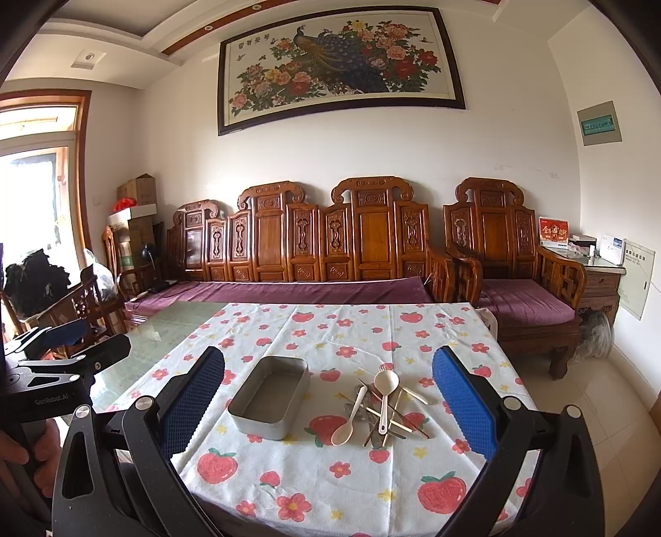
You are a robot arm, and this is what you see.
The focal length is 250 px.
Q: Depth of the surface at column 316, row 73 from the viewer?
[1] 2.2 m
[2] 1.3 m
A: [2] 1.3 m
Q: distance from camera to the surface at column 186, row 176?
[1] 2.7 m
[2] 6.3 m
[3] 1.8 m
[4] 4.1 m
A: [3] 1.8 m
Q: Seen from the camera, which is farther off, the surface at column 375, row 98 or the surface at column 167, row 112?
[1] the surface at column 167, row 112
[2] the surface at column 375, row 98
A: [1] the surface at column 167, row 112
